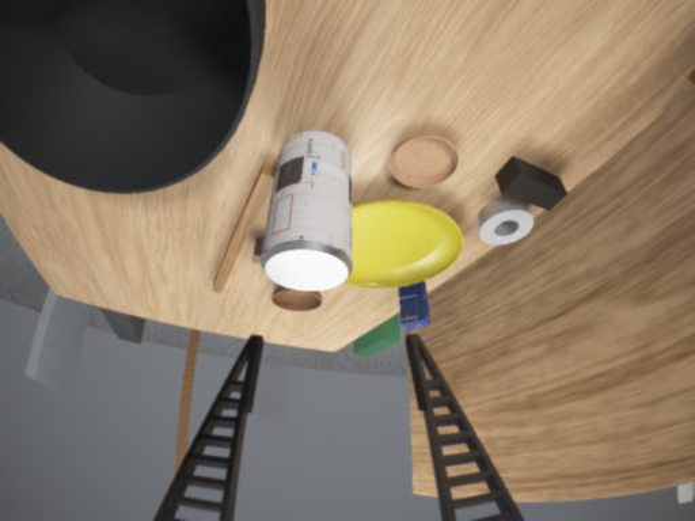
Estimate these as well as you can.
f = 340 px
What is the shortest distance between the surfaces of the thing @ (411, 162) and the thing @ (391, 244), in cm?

1.6cm

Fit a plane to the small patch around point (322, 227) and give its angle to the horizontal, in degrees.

90 deg

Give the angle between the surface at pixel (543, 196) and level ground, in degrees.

0 deg

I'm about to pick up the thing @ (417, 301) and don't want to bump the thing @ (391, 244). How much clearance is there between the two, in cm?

1.6cm

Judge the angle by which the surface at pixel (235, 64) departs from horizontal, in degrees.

66 deg

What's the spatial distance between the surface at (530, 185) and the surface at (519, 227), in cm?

8.2cm

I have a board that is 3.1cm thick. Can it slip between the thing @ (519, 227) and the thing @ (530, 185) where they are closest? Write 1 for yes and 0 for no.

0

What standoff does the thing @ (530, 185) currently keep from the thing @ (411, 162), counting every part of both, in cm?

5.0cm

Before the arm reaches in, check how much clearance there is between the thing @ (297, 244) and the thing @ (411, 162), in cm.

3.5cm

